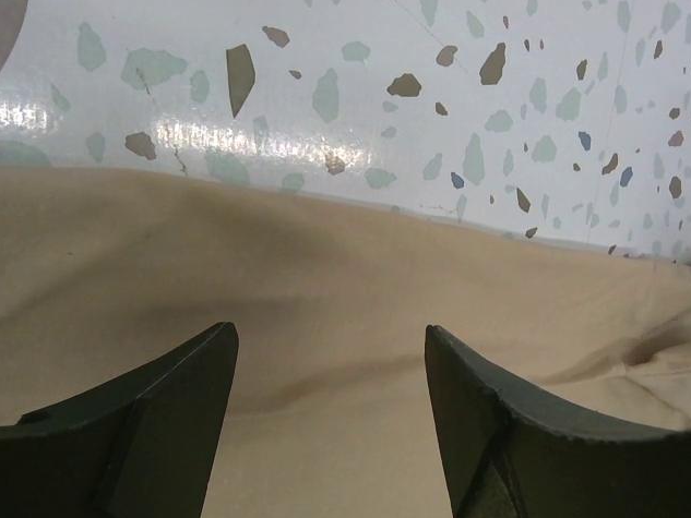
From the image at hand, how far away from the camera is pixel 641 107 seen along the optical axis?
0.950 feet

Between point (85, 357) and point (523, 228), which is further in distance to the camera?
point (523, 228)

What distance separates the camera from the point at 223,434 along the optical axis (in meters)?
0.191

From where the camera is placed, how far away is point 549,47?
23.9cm

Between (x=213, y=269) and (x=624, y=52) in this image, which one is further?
(x=624, y=52)

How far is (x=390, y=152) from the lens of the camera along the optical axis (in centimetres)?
20.4

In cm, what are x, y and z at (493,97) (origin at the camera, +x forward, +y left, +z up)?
(22.8, -8.0, 8.7)

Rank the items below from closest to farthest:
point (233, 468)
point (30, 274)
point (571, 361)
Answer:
1. point (30, 274)
2. point (233, 468)
3. point (571, 361)

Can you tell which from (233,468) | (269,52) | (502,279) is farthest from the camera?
(502,279)

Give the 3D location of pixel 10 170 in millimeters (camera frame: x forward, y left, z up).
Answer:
(139, 109, 29)

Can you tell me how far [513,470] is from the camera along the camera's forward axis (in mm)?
70

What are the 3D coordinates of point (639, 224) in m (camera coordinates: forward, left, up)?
(0.316, -0.223, 0.026)

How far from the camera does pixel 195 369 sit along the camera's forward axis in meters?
0.109

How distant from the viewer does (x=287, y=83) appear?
17.6 cm

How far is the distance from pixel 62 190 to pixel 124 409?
0.338ft

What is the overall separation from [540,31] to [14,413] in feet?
0.994

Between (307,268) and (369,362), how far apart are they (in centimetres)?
6.3

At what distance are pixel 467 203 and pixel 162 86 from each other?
0.158 m

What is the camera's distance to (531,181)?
252mm

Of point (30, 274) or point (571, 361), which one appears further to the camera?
point (571, 361)

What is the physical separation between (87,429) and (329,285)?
14.1 centimetres

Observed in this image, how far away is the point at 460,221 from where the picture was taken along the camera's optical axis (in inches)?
9.17

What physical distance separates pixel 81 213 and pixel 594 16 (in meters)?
0.293
